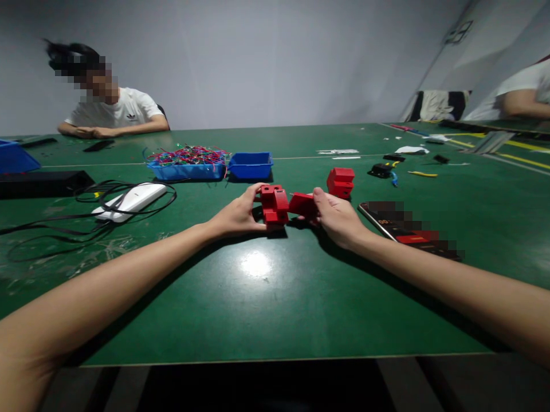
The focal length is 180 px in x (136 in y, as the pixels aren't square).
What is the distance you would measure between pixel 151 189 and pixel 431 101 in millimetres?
2501

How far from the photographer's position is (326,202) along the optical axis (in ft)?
0.96

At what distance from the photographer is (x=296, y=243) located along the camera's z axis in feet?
1.02

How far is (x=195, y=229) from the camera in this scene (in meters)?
0.26

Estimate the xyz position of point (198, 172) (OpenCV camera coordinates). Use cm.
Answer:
(-21.3, -12.5, 45.7)

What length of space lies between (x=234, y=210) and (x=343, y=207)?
171 millimetres

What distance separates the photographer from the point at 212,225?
271mm

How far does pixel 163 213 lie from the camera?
1.135ft

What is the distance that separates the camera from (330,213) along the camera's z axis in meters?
0.28

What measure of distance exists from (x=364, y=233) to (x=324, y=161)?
443mm

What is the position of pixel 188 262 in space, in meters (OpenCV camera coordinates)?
(-0.126, 0.110, 0.247)

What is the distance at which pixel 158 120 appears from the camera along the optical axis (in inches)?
38.76

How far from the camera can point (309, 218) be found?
327 mm

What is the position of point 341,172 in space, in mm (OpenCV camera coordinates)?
(140, -97, 402)

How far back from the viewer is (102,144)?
0.76m

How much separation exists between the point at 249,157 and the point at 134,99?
114.6cm
